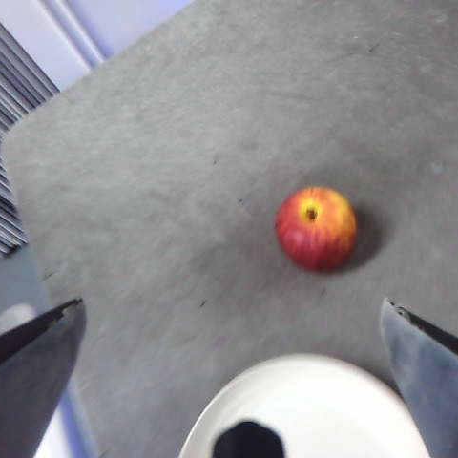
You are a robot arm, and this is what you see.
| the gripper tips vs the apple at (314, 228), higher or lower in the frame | Lower. |
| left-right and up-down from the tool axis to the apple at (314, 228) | 6.1 cm right, 6.0 cm down. |
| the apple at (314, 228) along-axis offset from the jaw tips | 22.3 cm. |
